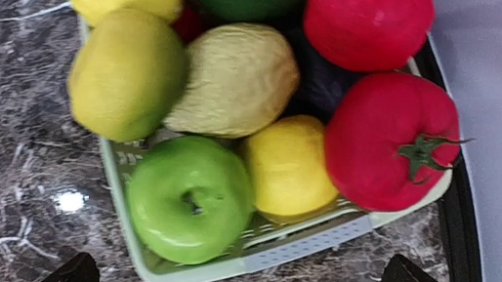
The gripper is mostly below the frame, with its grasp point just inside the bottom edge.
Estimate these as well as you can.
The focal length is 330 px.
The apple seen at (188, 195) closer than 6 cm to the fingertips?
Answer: no
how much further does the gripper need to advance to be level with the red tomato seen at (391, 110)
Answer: Close to 0.074 m.
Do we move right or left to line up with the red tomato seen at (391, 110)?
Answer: right
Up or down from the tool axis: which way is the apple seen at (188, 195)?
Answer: It's down.
